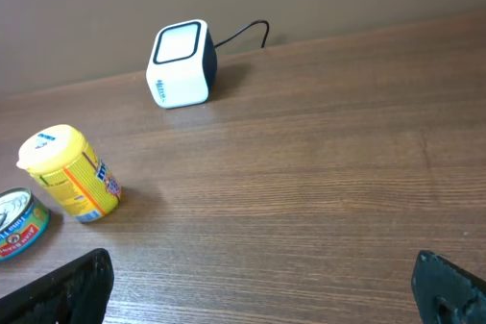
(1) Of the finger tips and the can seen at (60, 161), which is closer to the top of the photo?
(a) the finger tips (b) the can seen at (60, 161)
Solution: (b)
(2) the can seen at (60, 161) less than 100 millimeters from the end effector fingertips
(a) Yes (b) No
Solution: (b)
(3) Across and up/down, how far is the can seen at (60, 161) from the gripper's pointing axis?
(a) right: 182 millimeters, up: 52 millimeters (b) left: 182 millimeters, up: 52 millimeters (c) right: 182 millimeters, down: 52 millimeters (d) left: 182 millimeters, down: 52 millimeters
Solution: (d)
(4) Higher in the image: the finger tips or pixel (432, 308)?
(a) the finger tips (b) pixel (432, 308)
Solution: (a)
